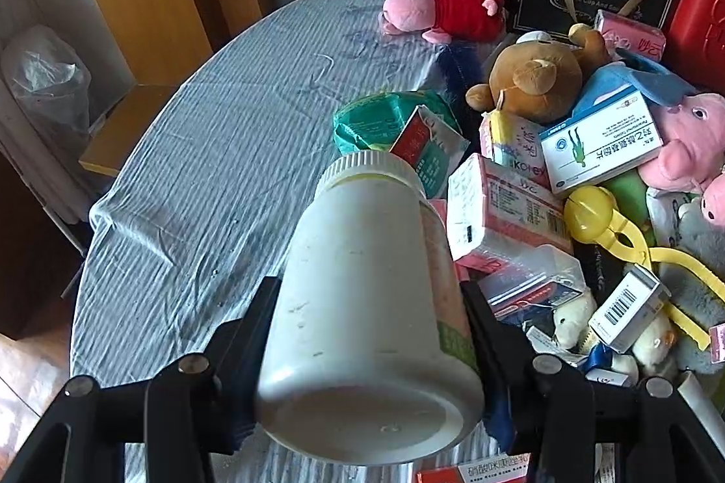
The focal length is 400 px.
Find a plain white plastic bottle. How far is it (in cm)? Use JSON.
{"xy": [368, 363], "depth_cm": 6.8}
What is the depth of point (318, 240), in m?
0.103
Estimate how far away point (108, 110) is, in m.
1.099
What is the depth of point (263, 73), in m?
0.591
